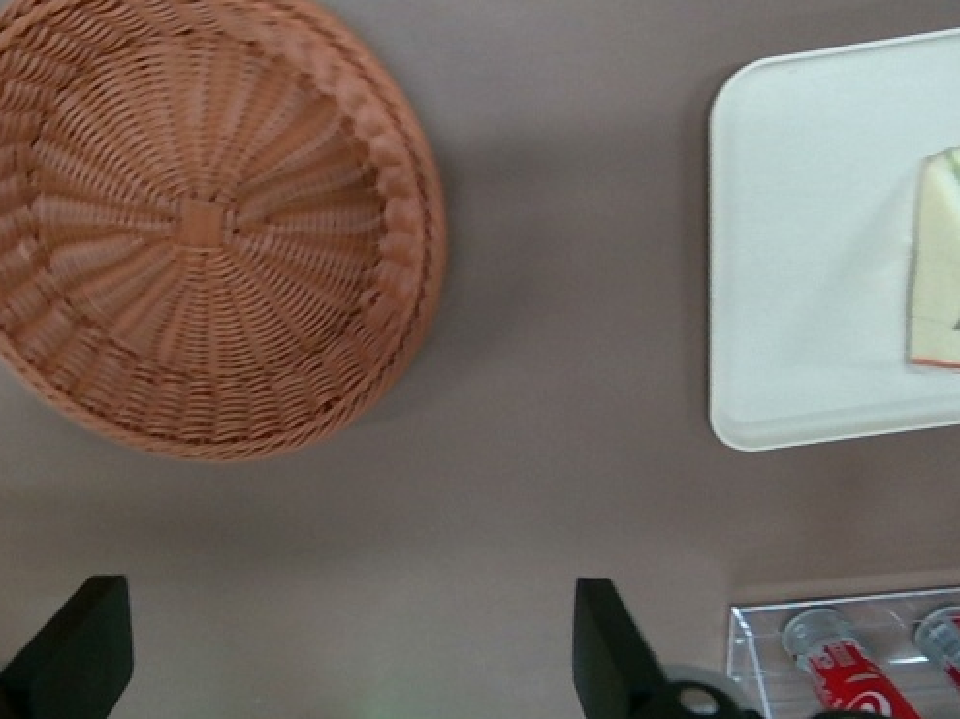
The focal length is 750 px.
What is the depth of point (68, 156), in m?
0.453
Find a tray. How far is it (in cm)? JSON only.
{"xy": [798, 243], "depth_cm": 48.5}
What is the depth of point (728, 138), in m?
0.457
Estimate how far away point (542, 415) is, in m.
0.536
